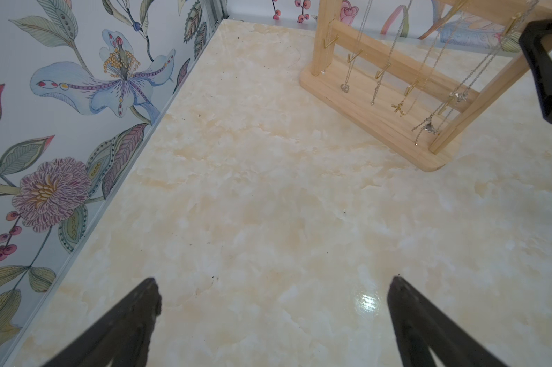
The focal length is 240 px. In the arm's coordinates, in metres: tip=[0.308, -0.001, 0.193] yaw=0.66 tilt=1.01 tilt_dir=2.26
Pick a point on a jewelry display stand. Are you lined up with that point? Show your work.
Jewelry display stand: at (497, 1)
Spot straight below the gripper: (283, 302)
Offset right in the image: about 0.179 m
Offset up in the image: about 0.189 m
Image right, in the arm's axes = (cos(yaw), sin(yaw)) = (cos(0.66), sin(0.66)) = (0.790, 0.613)
Image up, in the arm's axes = (-sin(yaw), cos(yaw)) = (-0.613, 0.790)
Move = offset right * image right + offset up * image up = 0.179 * (0.790, 0.613) + 0.189 * (-0.613, 0.790) = (0.026, 0.259) m
New position = tip + move = (0.308, -0.001) + (0.026, 0.259) = (0.334, 0.258) m
Distance to move = sqrt(0.026^2 + 0.259^2) = 0.260 m
Lined up (within 0.02 m)? 0.260 >= 0.02, so no
